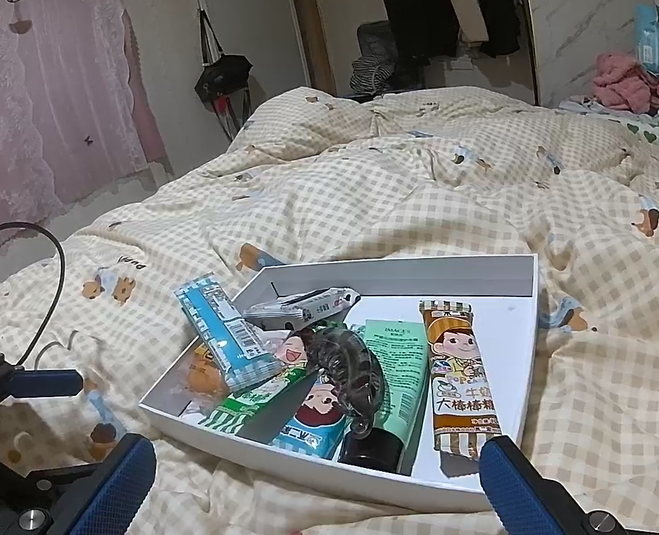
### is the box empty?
No, it has items in it.

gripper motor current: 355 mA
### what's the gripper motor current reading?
355 mA

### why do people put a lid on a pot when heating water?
It traps heat and steam, so the water boils faster.

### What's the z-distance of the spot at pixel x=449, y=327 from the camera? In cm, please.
The spot at pixel x=449, y=327 sits 25.6cm from the camera.

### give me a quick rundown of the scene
A shallow white box sits on a bed with a checked, dog-patterned cover. It holds several wrapped snacks, a green tube with a black cap and a dark translucent plastic item. Blue-padded gripper parts show at the bottom, and there's a pink curtain and a hanging black bag behind.

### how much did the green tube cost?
Can't tell from the photo.

